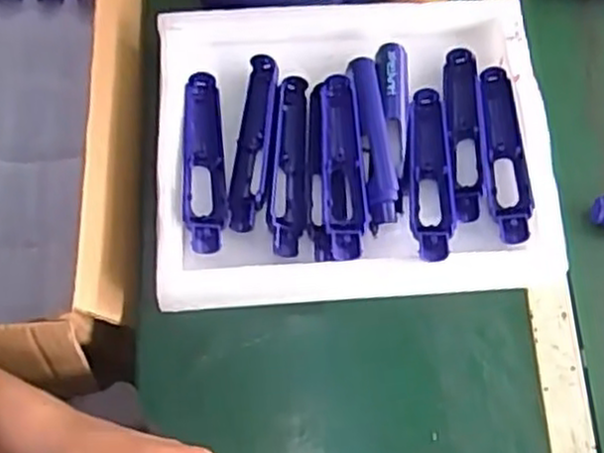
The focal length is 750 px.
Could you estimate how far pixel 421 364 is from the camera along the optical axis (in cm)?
64.8

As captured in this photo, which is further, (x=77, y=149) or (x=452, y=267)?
(x=77, y=149)

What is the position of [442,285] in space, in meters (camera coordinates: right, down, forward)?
(0.126, 0.054, 0.665)

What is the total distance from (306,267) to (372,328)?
3.30 inches

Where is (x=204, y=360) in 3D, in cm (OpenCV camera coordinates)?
(-8.4, 11.7, 65.2)

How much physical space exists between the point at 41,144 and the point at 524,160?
1.539ft

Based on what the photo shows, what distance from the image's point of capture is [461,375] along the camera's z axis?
643 millimetres

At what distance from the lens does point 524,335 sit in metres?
0.656

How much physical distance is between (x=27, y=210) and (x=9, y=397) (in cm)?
40.0

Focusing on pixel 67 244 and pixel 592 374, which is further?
pixel 67 244

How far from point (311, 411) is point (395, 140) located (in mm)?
258

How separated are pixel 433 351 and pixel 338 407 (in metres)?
0.098

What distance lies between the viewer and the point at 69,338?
628 millimetres

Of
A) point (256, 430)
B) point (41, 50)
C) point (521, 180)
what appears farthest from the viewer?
point (41, 50)

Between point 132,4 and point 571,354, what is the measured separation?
550 millimetres

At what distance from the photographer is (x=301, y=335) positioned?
66.2 cm

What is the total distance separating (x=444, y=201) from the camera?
66.9 cm

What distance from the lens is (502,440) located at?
2.025 ft

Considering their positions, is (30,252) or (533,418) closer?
(533,418)

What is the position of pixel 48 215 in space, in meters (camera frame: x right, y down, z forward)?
(-0.243, -0.009, 0.733)

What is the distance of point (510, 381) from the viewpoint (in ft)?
2.099

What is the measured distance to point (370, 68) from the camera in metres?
0.723

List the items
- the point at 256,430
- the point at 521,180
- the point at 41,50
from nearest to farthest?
1. the point at 256,430
2. the point at 521,180
3. the point at 41,50
